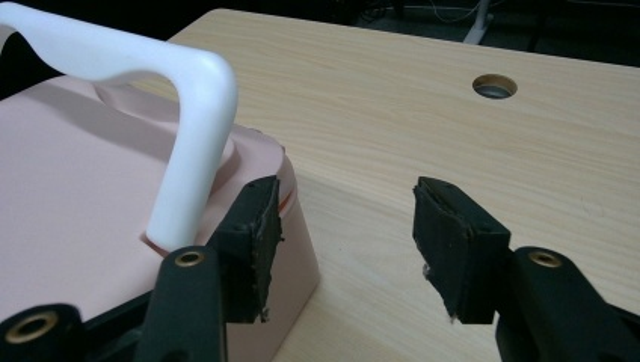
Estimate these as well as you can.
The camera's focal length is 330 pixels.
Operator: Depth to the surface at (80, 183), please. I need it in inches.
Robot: 6.5 in.
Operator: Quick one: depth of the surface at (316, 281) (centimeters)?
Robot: 26.8 cm.
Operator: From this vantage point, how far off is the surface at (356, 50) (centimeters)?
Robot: 48.7 cm.
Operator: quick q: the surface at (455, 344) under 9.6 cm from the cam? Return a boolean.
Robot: False
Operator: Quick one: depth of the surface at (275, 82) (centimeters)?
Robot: 46.4 cm.
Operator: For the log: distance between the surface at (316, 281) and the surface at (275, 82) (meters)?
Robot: 0.301 m.
